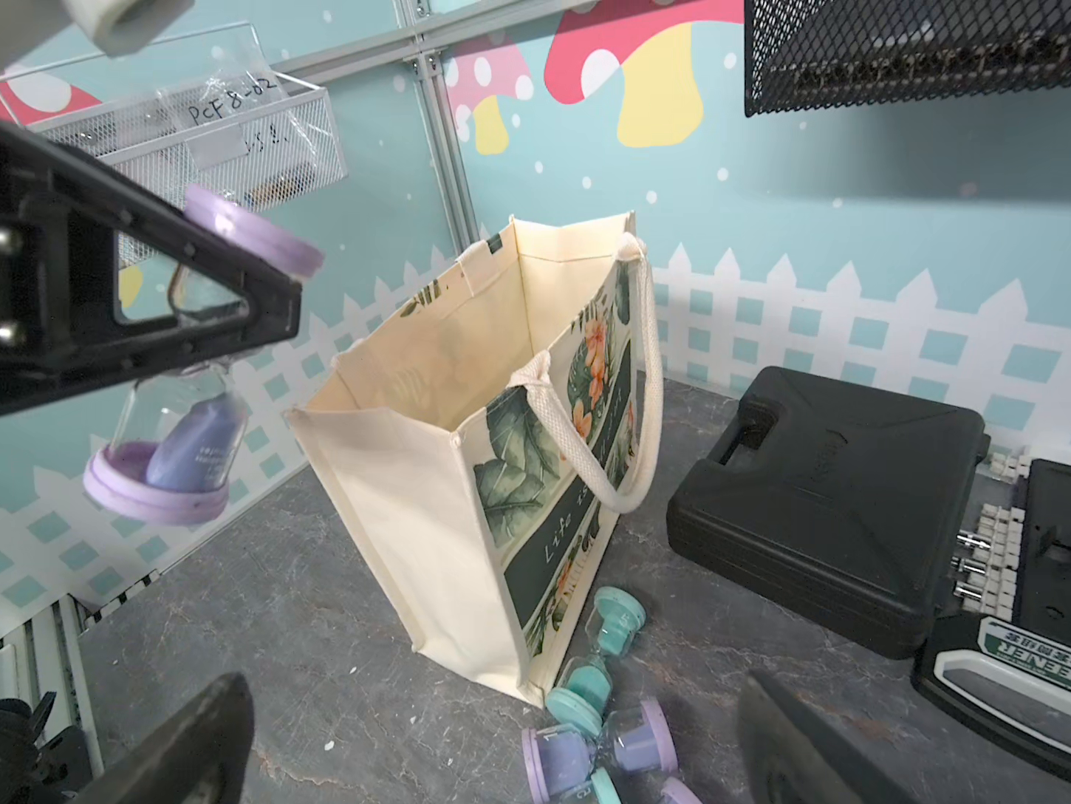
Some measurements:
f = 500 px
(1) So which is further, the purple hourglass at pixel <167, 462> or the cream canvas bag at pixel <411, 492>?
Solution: cream canvas bag
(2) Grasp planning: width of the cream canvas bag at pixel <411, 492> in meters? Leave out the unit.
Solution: 0.259
